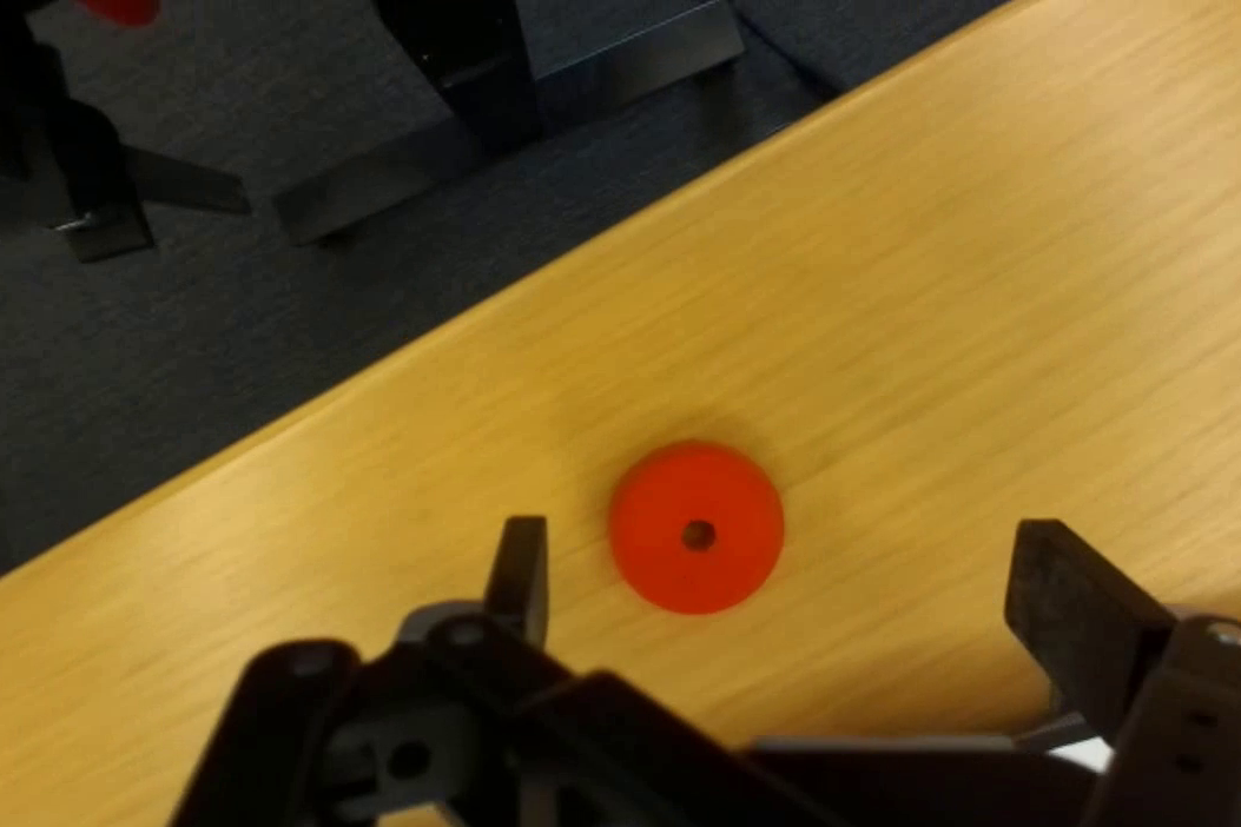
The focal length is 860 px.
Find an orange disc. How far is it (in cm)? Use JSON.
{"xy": [695, 508], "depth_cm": 17.9}
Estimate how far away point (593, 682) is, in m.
0.097
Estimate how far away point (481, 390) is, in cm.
18.3
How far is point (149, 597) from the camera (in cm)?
18.7
